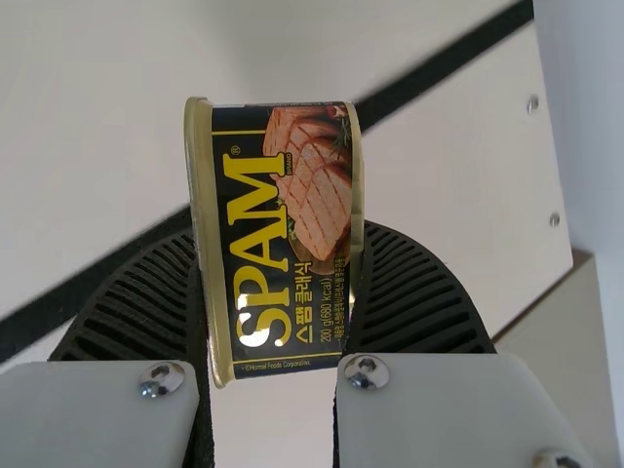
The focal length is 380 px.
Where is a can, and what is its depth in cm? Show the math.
Location: (276, 170)
Endpoints: (269, 105), (292, 372)
Span in the image = √((292 - 269)² + (372 - 105)²) = 268 px
Actual span ≈ 7.4 cm
Depth = focal length × actual span / span in the image = 380 × 7.4 / 268 = 10.5 cm
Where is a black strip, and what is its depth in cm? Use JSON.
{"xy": [31, 322], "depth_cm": 23.5}
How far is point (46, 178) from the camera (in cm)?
21.8
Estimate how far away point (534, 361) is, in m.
0.489
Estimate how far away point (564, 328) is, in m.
0.497
